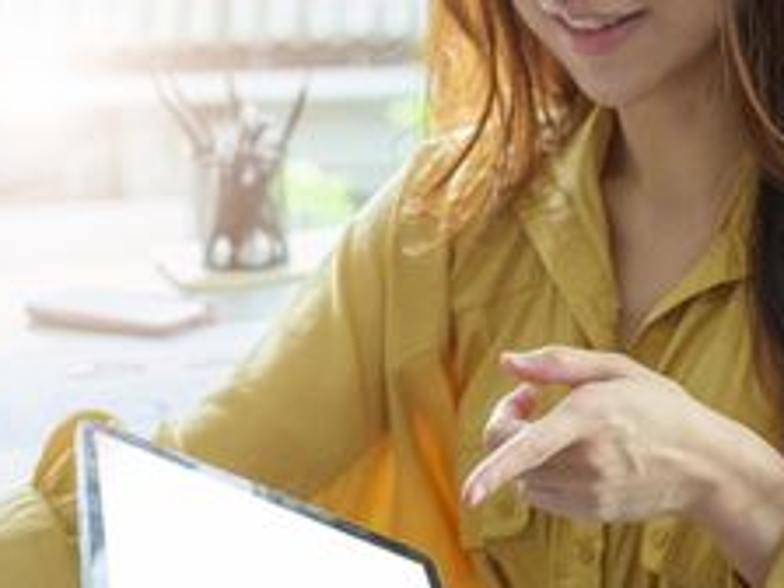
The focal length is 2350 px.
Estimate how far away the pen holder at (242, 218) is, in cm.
233.4
